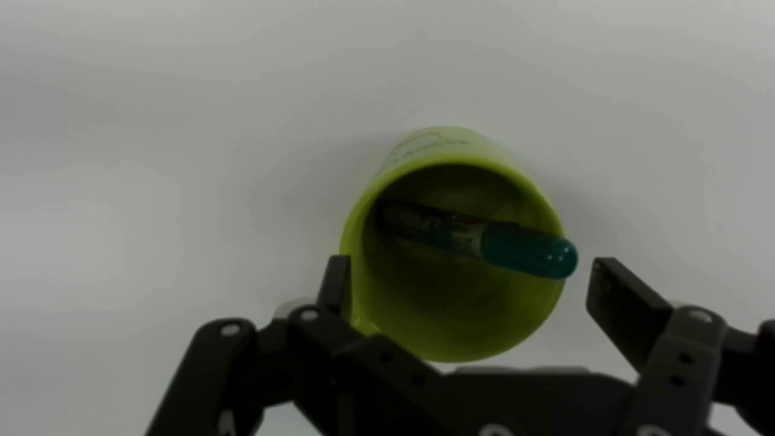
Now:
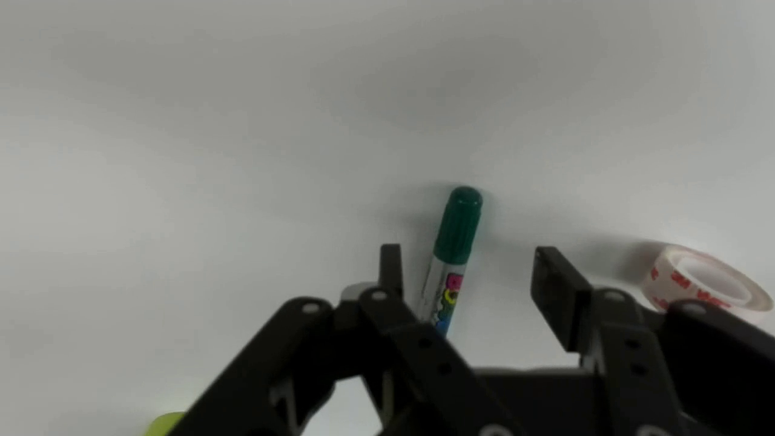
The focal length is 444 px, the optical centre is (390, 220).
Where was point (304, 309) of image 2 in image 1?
on the gripper
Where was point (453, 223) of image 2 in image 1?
moved
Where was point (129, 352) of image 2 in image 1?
[324, 60]
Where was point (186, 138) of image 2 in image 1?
out of view
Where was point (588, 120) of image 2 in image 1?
out of view
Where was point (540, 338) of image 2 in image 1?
out of view
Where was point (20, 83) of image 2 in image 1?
out of view
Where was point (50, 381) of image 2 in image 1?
[216, 139]
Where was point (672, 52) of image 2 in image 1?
out of view
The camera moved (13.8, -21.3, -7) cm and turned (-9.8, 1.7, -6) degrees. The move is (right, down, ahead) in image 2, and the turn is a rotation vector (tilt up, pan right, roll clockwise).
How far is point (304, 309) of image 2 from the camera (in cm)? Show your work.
Match in image 1: it moves with the camera, so can't triangulate
Depth by eye ≈ 11.5 cm
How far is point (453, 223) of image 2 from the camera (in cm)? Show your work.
Match in image 1: it moved, so can't triangulate
Depth by eye ≈ 20.5 cm
